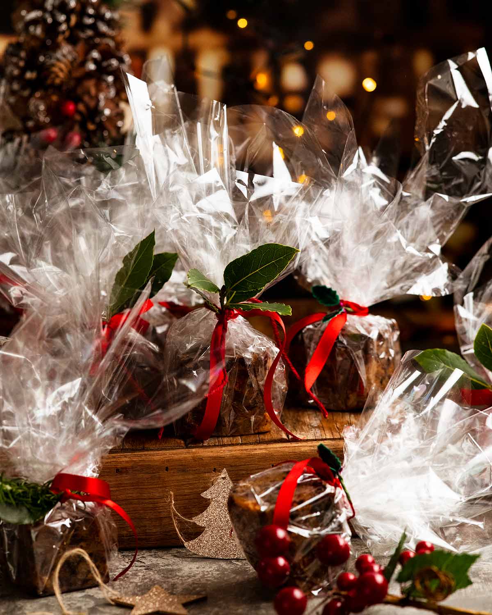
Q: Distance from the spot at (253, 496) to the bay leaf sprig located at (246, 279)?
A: Looks like 139 millimetres.
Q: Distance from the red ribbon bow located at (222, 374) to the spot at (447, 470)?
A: Looks like 153 millimetres.
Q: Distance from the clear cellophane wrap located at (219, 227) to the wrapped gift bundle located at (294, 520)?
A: Looks like 198 millimetres.
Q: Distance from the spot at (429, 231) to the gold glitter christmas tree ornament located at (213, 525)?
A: Looks like 260 millimetres.
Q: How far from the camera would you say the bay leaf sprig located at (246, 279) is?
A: I'd estimate 733 millimetres.
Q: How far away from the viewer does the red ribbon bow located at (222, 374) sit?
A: About 744 millimetres from the camera.
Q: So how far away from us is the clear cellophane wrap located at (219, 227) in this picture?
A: It's 751 millimetres away.
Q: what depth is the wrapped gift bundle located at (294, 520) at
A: It's about 665 millimetres away.
